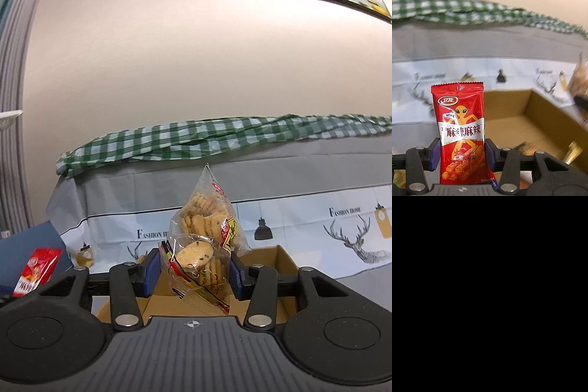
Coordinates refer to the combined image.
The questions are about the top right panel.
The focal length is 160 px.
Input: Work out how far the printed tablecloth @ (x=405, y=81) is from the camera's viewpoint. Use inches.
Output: 20.9
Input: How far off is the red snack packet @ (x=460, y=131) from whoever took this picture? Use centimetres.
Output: 15.3
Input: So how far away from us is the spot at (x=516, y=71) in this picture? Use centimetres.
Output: 77.5
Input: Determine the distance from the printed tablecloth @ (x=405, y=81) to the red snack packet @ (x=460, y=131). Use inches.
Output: 19.2
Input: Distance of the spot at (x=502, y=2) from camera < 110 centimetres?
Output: Yes
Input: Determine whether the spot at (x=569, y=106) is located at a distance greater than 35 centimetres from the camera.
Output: Yes
